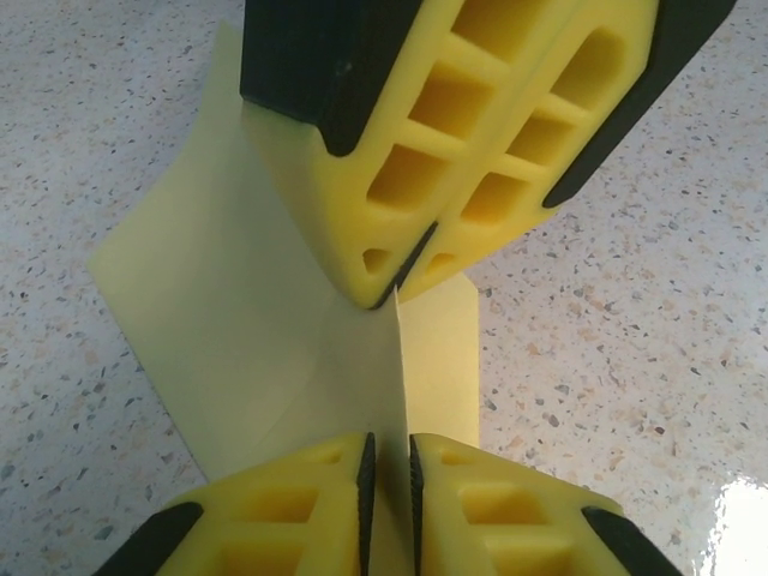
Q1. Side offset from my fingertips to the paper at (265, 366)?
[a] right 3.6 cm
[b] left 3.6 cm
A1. [b]

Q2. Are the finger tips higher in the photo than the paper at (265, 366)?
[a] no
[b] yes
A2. [a]

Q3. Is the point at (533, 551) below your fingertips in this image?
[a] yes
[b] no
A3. [a]

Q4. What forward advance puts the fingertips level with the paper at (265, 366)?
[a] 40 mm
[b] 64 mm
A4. [a]

